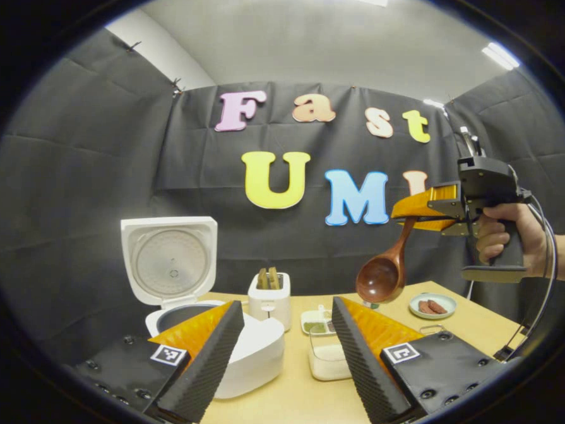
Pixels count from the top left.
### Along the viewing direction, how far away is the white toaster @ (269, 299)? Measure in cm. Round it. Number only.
56

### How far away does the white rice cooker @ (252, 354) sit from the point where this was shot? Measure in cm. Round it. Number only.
25

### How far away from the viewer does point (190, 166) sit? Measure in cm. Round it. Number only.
98

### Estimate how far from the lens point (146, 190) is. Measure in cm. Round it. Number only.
89

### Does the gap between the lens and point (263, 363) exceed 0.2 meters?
Yes.

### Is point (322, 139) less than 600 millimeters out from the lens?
No.

